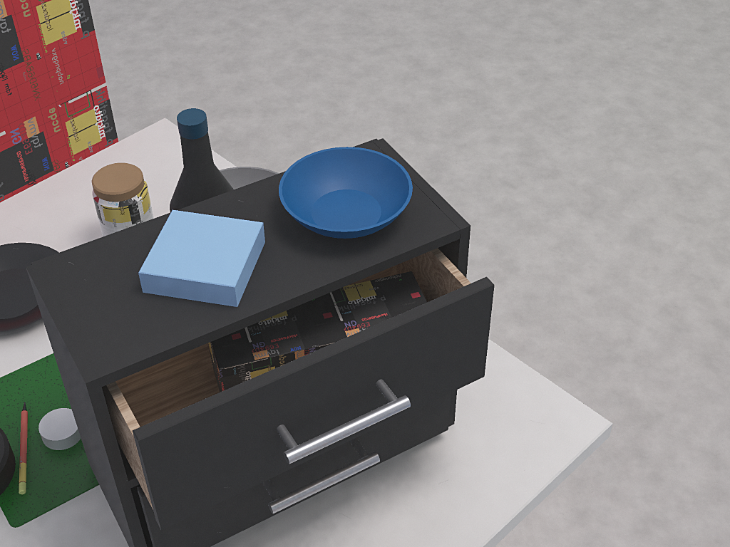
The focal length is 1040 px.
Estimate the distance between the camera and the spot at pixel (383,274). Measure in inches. 42.6 inches
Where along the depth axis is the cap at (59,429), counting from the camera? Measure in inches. 44.4 inches
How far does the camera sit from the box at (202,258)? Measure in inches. 34.8 inches
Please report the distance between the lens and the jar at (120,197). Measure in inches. 50.0 inches
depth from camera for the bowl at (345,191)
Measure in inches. 38.6 inches
